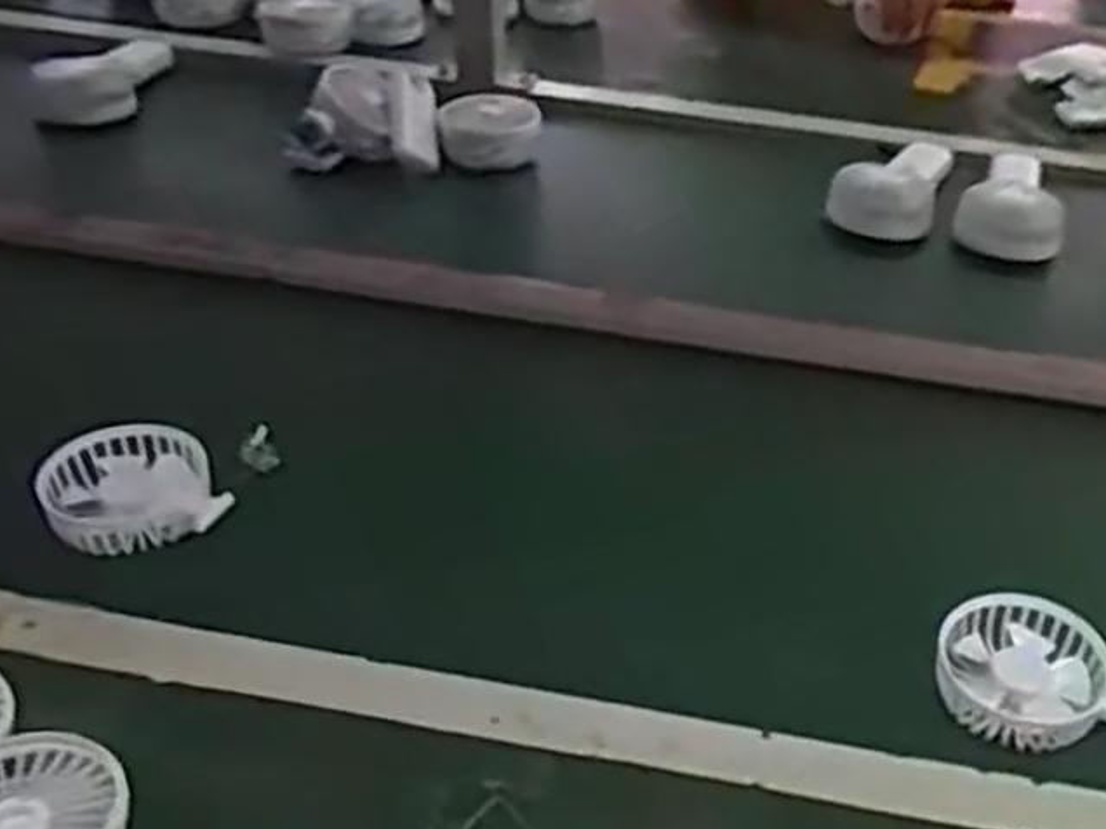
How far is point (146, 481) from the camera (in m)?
0.748
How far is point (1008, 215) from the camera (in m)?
1.093
